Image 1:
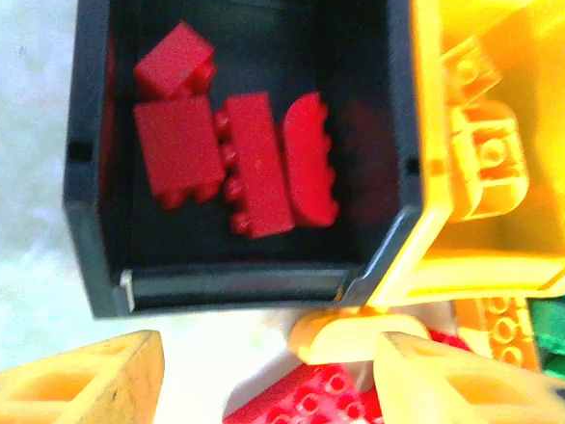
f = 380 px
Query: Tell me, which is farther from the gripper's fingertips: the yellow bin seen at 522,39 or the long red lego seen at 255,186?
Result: The yellow bin
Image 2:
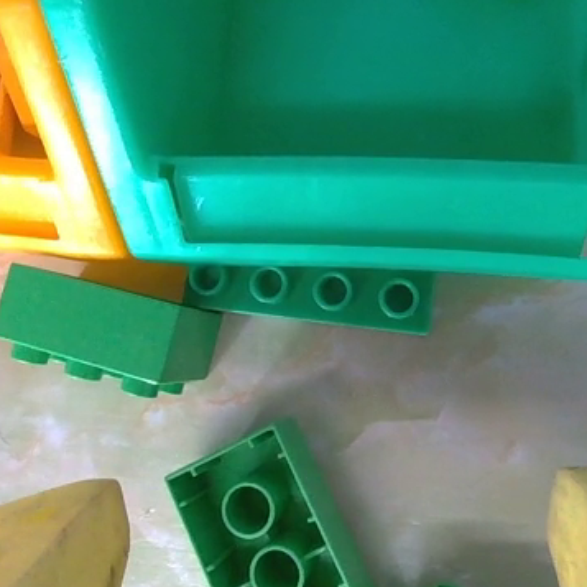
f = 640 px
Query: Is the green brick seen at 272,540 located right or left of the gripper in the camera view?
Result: Left
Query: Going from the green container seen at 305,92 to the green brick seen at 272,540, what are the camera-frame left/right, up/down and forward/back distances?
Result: 1 centimetre left, then 11 centimetres down, then 3 centimetres back
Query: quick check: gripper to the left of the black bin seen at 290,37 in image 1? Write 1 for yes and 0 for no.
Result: 1
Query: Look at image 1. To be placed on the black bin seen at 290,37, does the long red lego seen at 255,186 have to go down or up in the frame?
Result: Up
